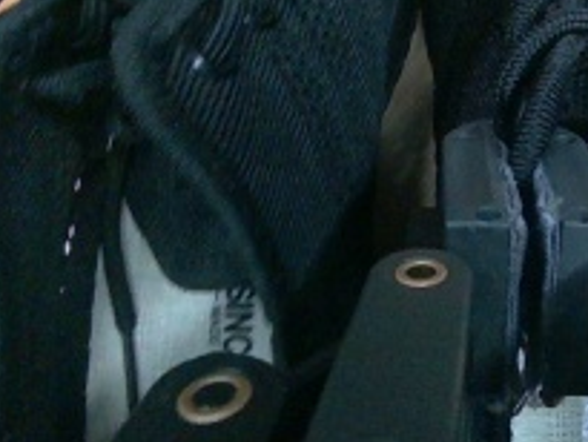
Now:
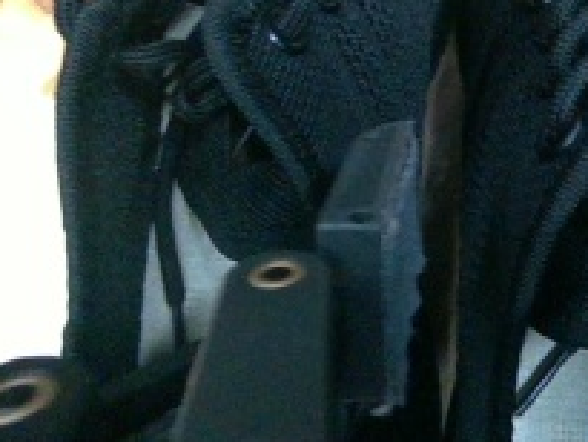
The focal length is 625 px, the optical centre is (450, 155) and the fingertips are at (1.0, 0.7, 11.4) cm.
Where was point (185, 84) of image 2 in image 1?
[116, 108]
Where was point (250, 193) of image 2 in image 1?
[190, 219]
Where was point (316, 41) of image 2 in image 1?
[250, 61]
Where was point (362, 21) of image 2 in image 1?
[305, 34]
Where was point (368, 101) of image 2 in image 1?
[311, 121]
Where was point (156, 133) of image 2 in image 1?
[99, 152]
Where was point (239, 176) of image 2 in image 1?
[177, 201]
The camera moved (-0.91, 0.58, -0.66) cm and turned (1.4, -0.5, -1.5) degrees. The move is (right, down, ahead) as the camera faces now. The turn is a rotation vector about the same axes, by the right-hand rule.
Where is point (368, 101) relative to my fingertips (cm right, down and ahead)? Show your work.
Same point in image 1: (311, 121)
Lens distortion: small
With the camera's turn undone = (311, 121) rotated by (-1.4, 0.5, 1.5) degrees = (318, 133)
Parallax in x = 318 - 368 = -50 px
Pixels from centre = 318 - 450 = -132 px
Depth = (focal length * move right - pixels from centre * move ahead) / parallax = (625 * (-0.91) - (-132) * (-0.66)) / (-50) = (-568.75 - 87.12) / (-50) = -655.87 / (-50) = 13.1 cm
Right of the camera = (x - centre x) * depth / focal length = (368 - 450) * 13.1 / 625 = -1.7 cm
Down from the camera = (y - centre y) * depth / focal length = (101 - 155) * 13.1 / 625 = -1.1 cm
Offset = (right, down, depth) - fingertips = (-1.7, -1.1, 13.1) - (1.0, 0.7, 11.4) = (-2.7, -1.8, 1.7) cm
Would closing now pinch that exact spot? no
